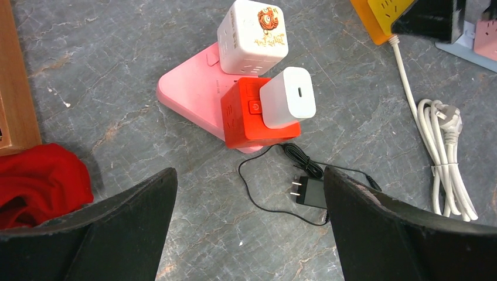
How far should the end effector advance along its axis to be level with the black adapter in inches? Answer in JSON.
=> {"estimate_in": 2.5}
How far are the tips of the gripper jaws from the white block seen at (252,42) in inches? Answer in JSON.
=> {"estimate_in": 5.8}
